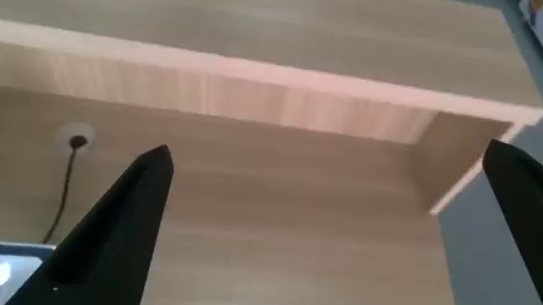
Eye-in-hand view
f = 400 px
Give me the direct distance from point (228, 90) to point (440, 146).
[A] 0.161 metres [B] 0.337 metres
B
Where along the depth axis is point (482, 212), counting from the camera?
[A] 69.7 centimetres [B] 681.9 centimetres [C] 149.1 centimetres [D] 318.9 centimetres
C
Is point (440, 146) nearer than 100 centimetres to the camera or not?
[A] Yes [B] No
A
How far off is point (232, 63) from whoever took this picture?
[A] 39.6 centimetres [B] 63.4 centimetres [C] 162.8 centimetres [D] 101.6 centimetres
A
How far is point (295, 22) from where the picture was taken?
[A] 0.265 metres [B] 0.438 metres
B
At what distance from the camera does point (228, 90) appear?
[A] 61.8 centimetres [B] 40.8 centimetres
A
